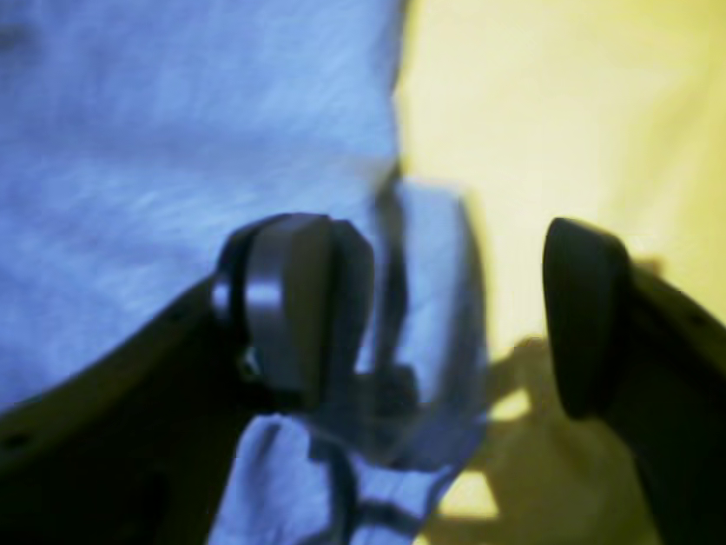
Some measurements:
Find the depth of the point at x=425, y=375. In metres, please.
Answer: It's about 0.178 metres away.
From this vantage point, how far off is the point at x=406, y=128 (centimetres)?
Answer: Maybe 18.8 centimetres.
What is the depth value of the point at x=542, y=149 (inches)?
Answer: It's roughly 6.9 inches from the lens.
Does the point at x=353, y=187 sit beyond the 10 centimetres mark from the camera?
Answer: yes
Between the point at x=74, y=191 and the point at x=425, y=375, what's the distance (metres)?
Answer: 0.162 metres or so.
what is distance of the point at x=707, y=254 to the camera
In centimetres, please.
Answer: Roughly 16.4 centimetres from the viewpoint.
